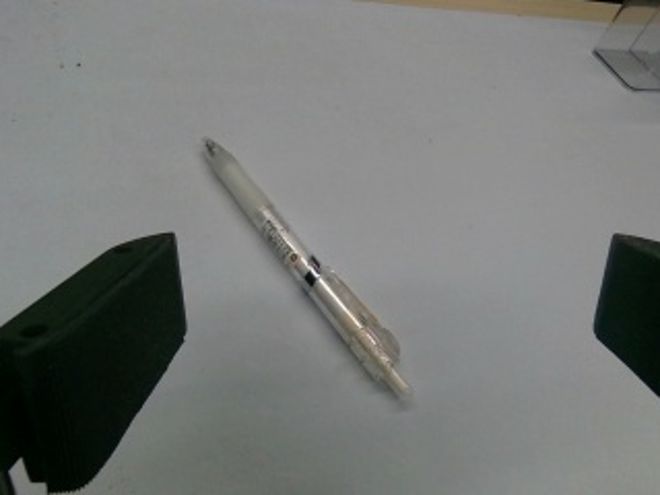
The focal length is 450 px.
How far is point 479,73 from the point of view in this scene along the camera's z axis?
316 mm

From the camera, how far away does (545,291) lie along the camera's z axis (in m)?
0.206

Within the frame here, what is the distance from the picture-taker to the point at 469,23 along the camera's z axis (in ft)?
1.190

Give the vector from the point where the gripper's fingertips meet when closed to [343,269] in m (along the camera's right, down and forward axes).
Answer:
(-0.012, 0.003, 0.085)

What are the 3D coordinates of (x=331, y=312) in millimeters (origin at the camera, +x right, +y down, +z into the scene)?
(1, 25, 176)

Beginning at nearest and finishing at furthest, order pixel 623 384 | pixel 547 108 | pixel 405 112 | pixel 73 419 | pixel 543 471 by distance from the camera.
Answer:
pixel 73 419 < pixel 543 471 < pixel 623 384 < pixel 405 112 < pixel 547 108

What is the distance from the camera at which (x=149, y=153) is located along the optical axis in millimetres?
220

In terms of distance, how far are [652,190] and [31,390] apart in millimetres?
322

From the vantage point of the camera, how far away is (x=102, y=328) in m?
0.069

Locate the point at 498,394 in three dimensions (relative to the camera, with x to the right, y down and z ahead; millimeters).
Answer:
(66, 58, 172)

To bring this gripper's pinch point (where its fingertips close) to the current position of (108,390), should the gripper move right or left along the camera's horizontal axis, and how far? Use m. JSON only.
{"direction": "left", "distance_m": 0.052}

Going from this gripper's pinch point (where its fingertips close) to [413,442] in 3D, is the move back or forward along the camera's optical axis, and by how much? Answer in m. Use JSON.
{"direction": "forward", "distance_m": 0.045}

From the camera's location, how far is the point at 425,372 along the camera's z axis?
0.173 metres

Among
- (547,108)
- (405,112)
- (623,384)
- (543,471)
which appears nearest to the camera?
(543,471)

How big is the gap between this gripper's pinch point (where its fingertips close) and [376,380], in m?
0.071

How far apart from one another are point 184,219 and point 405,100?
160mm

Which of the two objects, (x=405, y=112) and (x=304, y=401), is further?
(x=405, y=112)

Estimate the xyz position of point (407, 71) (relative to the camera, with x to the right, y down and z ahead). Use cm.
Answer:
(5.3, -12.1, 30.1)

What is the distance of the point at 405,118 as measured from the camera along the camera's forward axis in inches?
10.60

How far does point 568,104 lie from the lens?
0.311 metres

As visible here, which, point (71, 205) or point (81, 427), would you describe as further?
point (71, 205)

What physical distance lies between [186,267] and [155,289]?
0.105 metres

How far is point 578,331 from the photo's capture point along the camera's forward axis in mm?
196

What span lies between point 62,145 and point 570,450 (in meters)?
0.254

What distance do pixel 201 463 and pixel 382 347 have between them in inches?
2.83

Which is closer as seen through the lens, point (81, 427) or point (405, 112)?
point (81, 427)

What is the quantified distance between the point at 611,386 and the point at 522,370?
0.133ft
